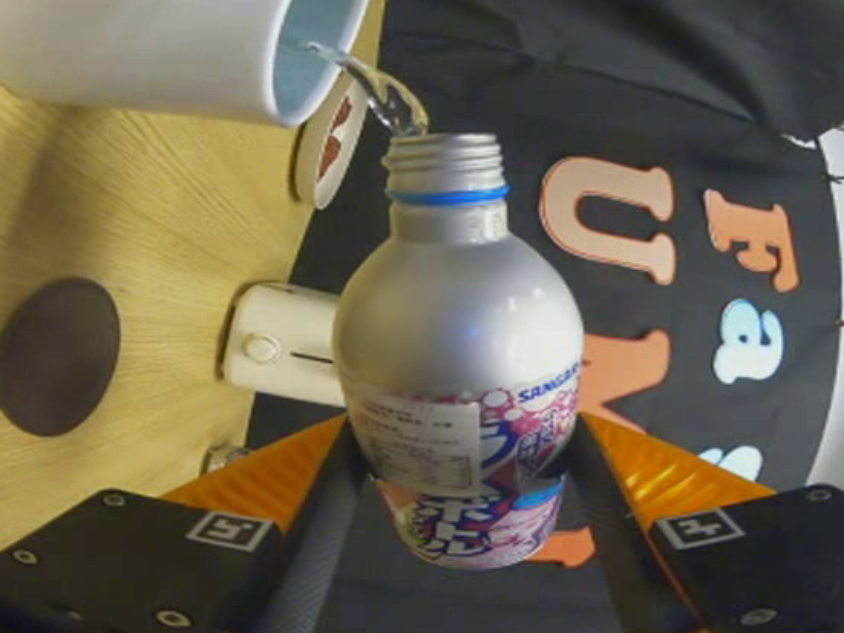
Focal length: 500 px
whats closer to the camera the white mug @ [157, 14] or the dark round coaster

The white mug.

What's the actual width across the silver bottle? Answer in cm.

5.7 centimetres.

Depth of the silver bottle from the viewer? Answer in cm.

10.0 centimetres.

What is the Euclidean distance between the white mug @ [157, 14] and the dark round coaster @ [54, 359]? Answer in cm.

17.5 centimetres.

